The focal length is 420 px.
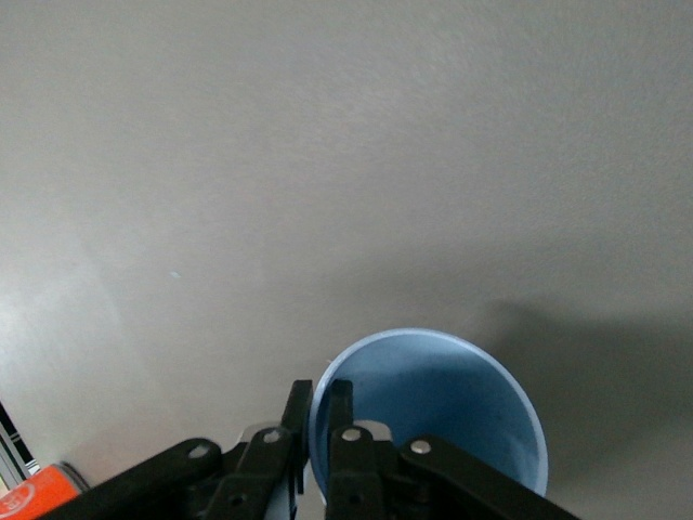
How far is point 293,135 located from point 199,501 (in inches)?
7.20

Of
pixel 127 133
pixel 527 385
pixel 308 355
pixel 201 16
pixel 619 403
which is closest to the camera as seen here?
pixel 619 403

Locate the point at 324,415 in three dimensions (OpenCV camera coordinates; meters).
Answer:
(-0.009, 0.054, 0.150)

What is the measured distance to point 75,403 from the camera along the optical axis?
0.628 metres

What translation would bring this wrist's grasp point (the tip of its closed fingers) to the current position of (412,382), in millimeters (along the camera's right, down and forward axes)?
(37, -11, 19)

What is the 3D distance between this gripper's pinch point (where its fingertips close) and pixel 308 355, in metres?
0.127

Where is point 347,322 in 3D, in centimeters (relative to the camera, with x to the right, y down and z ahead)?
(-0.2, 3.5, 25.8)

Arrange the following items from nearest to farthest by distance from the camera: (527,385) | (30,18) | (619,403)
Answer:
(619,403)
(527,385)
(30,18)

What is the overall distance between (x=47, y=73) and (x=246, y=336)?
284 millimetres

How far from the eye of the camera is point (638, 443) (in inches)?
7.23

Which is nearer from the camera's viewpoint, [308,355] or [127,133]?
[308,355]

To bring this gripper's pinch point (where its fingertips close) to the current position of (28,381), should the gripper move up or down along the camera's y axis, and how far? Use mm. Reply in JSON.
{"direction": "down", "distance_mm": 145}

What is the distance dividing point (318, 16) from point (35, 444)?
1081 millimetres

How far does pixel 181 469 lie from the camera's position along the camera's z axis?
10.4 centimetres

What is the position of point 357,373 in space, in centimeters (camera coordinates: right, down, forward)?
(0.3, 4.5, 17.4)

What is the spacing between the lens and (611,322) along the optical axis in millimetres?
174

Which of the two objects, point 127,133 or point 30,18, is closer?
point 127,133

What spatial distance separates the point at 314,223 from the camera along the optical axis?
24.6cm

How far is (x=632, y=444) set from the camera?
18.5cm

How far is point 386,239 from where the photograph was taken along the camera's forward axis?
0.730ft

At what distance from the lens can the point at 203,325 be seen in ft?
1.150

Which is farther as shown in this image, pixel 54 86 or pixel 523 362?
pixel 54 86

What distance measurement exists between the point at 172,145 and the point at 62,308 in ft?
1.158

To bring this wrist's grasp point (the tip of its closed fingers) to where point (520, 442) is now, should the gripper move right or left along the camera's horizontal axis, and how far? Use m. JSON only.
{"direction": "right", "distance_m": 0.070}

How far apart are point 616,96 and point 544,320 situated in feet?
0.310

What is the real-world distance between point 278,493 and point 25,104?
1.521 ft

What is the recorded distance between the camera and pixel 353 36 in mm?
195
